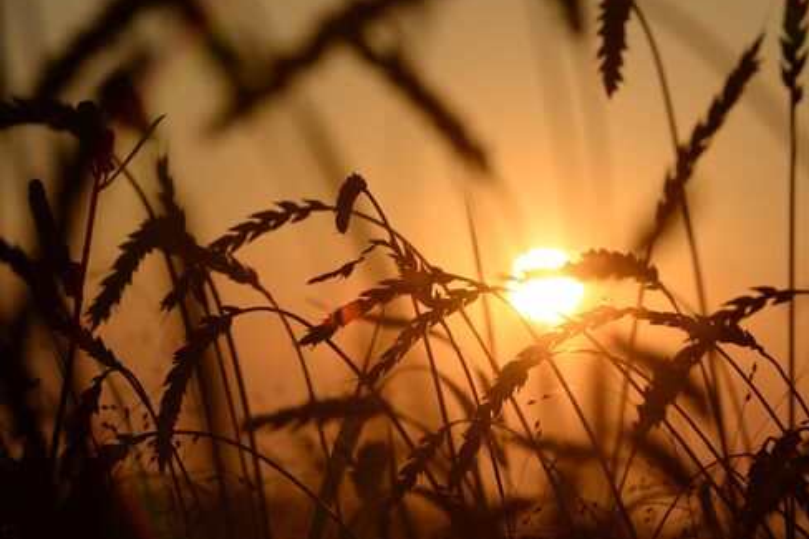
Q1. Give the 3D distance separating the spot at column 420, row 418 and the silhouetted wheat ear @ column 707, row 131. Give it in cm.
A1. about 21.1 cm

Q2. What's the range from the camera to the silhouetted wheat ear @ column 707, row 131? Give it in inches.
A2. about 30.9 in

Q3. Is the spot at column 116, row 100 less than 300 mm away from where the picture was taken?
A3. no

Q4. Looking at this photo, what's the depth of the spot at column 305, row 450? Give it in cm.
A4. about 90.2 cm

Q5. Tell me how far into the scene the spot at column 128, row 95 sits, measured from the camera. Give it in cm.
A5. about 80.8 cm

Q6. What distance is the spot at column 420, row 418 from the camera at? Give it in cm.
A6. about 88.4 cm

